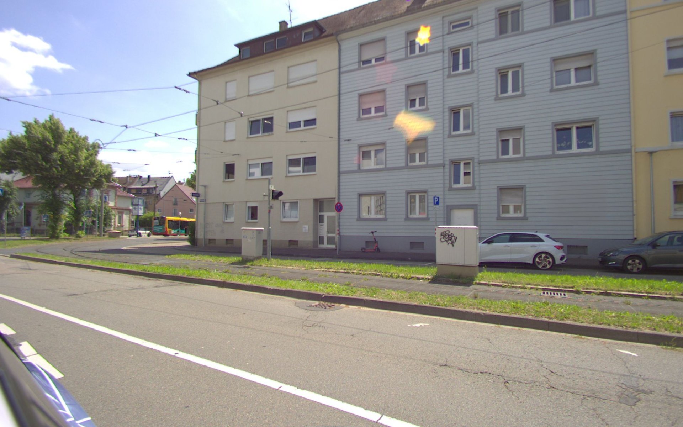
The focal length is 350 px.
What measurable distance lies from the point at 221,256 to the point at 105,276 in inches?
237

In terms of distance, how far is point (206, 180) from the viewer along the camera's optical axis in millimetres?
27498

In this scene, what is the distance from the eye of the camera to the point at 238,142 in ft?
85.8

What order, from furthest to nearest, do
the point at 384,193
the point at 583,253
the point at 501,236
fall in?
the point at 384,193 > the point at 583,253 > the point at 501,236

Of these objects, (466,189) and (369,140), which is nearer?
(466,189)

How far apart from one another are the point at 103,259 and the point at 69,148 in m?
29.4

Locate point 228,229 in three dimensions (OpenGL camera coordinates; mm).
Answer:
(-7940, -1223, -26292)

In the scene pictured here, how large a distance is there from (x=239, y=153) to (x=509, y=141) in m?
17.9

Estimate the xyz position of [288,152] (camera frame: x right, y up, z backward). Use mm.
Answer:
(-3274, 3972, -24405)

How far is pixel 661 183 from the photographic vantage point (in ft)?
49.9

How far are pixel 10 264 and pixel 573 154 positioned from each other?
22481mm

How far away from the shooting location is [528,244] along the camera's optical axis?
13.4m

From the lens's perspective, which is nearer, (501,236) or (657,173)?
(501,236)

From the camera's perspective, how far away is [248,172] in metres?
25.7

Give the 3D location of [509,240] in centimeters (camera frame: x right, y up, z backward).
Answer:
(668, -103, -1367)

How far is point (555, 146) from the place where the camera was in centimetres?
1693

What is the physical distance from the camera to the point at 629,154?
51.5 ft

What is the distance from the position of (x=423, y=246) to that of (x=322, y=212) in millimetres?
7480

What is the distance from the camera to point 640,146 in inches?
612

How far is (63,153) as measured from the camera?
3380 centimetres

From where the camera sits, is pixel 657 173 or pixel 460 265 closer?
pixel 460 265

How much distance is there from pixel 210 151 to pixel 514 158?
69.3ft

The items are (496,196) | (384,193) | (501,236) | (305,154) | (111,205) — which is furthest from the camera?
(111,205)
